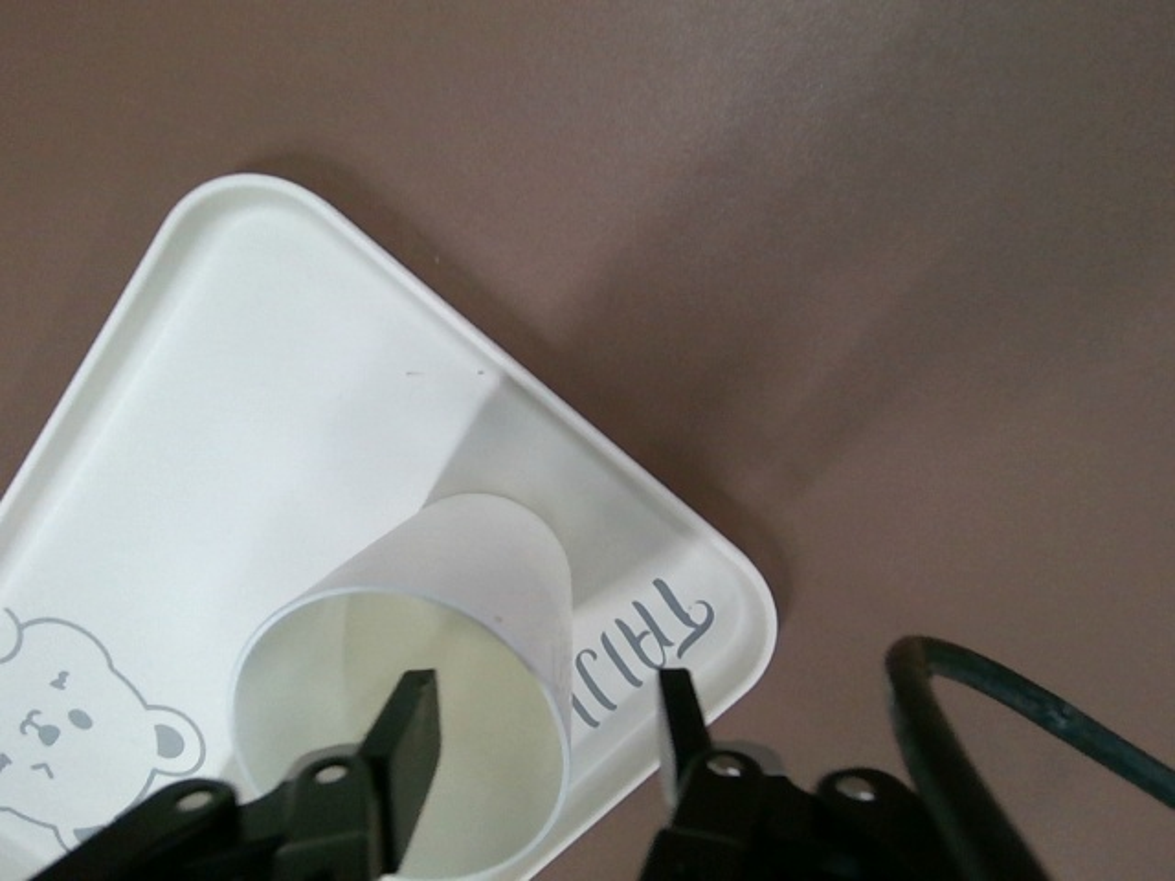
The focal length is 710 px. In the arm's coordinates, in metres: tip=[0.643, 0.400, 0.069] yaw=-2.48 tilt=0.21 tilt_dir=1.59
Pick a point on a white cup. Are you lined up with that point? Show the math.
White cup: pixel (459, 595)
Where the gripper would land: (570, 611)
Offset right in the picture ≈ -0.014 m
Offset up in the picture ≈ 0.034 m
Picture right, in the arm's axes = (cos(yaw), sin(yaw)) = (cos(-2.48), sin(-2.48)) = (-0.789, -0.614)
Picture up, in the arm's axes = (-sin(yaw), cos(yaw)) = (0.614, -0.789)
Move = offset right × picture right + offset up × picture up = -0.014 × (-0.789, -0.614) + 0.034 × (0.614, -0.789) = (0.032, -0.018) m
New position = tip + move = (0.643, 0.400) + (0.032, -0.018) = (0.675, 0.382) m
Length of the move = √(0.032² + (-0.018)²) = 0.037 m
Lined up (within 0.02 m)? 0.037 ≥ 0.02, so no
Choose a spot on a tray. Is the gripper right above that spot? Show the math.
Tray: pixel (276, 395)
Where the gripper would land: (570, 611)
Offset right in the picture ≈ -0.095 m
Offset up in the picture ≈ 0.057 m
Picture right, in the arm's axes = (cos(yaw), sin(yaw)) = (cos(-2.48), sin(-2.48)) = (-0.789, -0.614)
Picture up, in the arm's axes = (-sin(yaw), cos(yaw)) = (0.614, -0.789)
Move = offset right × picture right + offset up × picture up = -0.095 × (-0.789, -0.614) + 0.057 × (0.614, -0.789) = (0.110, 0.013) m
New position = tip + move = (0.643, 0.400) + (0.110, 0.013) = (0.753, 0.413) m
Length of the move = √(0.110² + 0.013²) = 0.111 m
Lined up (within 0.02 m)? 0.111 ≥ 0.02, so no
